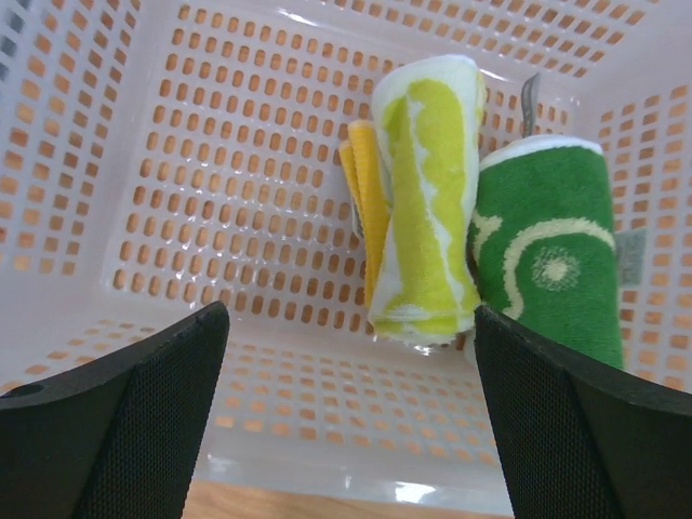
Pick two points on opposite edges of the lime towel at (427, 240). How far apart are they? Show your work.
Actual size ≈ 13.8 cm
Edge pixels: (426, 343), (429, 59)
Size in the image = √((429 − 426)² + (343 − 59)²) = 284 px
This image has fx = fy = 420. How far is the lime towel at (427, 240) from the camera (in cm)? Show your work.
Distance from the camera = focal length × actual size ÷ size in the image = 420 × 13.8 ÷ 284 = 20.4 cm
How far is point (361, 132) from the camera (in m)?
0.235
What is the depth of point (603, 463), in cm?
7.3
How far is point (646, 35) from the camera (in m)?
0.228
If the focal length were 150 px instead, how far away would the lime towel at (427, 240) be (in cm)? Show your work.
Distance from the camera = focal length × actual size ÷ size in the image = 150 × 13.8 ÷ 284 = 7.3 cm
